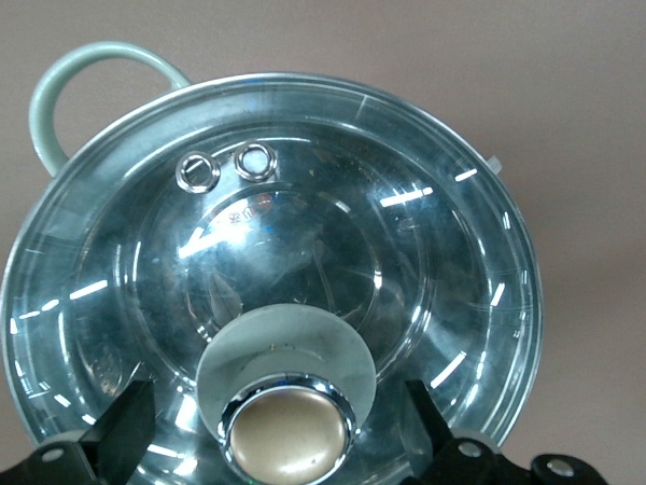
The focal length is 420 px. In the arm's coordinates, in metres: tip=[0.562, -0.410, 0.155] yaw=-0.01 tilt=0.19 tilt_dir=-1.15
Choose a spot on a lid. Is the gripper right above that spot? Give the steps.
Lid: at (242, 194)
Spot straight below the gripper: (278, 388)
Gap right in the picture ≈ -0.011 m
Gap up in the picture ≈ 0.073 m
Picture right, in the arm's axes = (cos(yaw), sin(yaw)) = (cos(-0.01), sin(-0.01)) = (1.000, -0.010)
Picture up, in the arm's axes = (-sin(yaw), cos(yaw)) = (0.010, 1.000)
Move = gap right · picture right + gap up · picture up = -0.011 · (1.000, -0.010) + 0.073 · (0.010, 1.000) = (-0.010, 0.073) m
Goal = tip + move = (0.562, -0.410) + (-0.010, 0.073) = (0.552, -0.337) m
Length of the move = √((-0.010)² + 0.073²) = 0.074 m
Lined up (within 0.02 m)? 0.074 ≥ 0.02, so no
